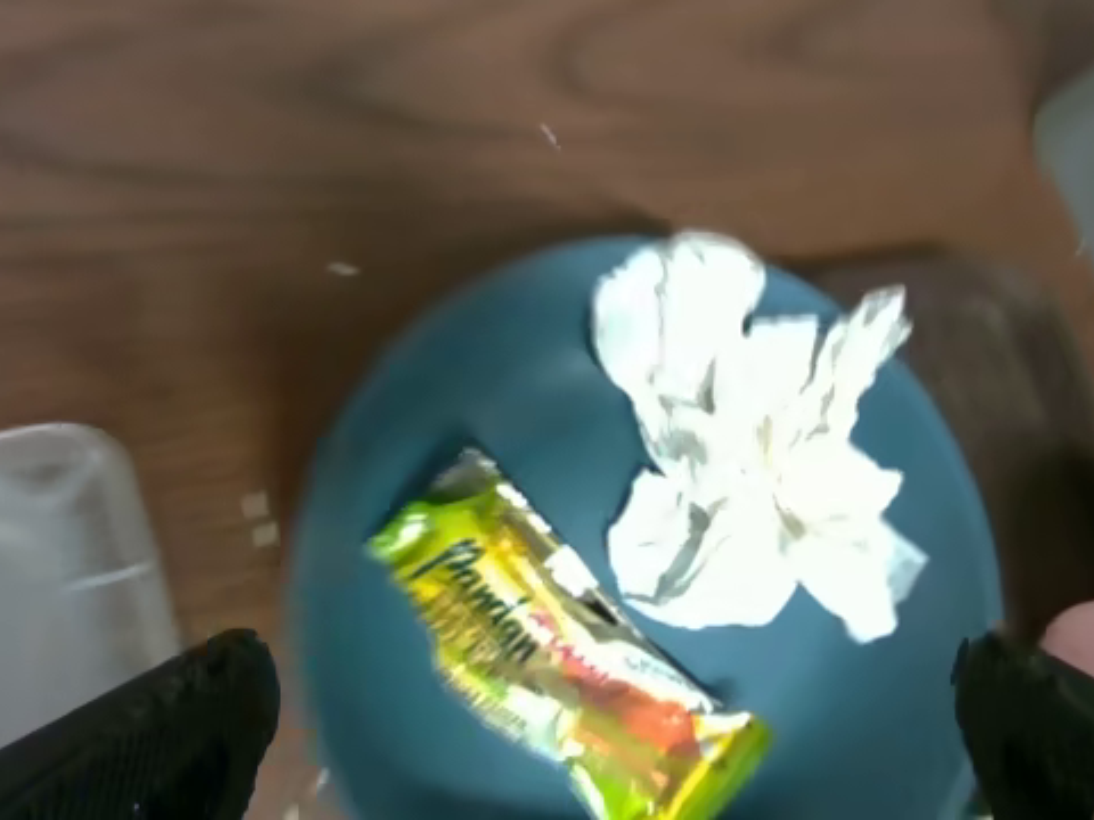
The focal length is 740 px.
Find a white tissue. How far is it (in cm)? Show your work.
Pixel: (748, 522)
Edge pixels: (746, 250), (770, 618)
Apparent size = √((770 - 746)² + (618 - 250)²) = 369 px
Real size ≈ 12.1 cm
Distance = focal length × real size / apparent size = 740 × 12.1 / 369 = 24.3 cm
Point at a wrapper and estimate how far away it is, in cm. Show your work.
Pixel: (554, 670)
Edge pixels: (494, 727), (612, 604)
Apparent size = √((612 - 494)² + (727 - 604)²) = 170 px
Real size ≈ 5.0 cm
Distance = focal length × real size / apparent size = 740 × 5.0 / 170 = 21.8 cm
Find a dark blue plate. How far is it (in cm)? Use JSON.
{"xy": [488, 376], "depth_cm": 23.1}
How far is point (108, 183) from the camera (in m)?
0.241
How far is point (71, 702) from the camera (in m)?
0.201
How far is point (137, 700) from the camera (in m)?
0.072
